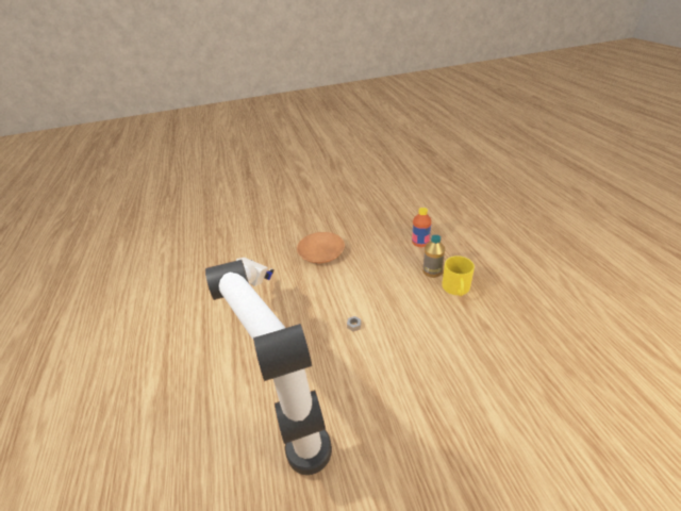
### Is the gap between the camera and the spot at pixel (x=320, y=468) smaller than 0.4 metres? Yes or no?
no

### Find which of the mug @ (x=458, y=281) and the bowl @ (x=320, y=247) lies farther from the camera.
bowl

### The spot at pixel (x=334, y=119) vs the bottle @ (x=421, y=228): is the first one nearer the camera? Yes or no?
no

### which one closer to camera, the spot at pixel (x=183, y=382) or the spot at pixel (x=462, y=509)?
spot at pixel (x=462, y=509)

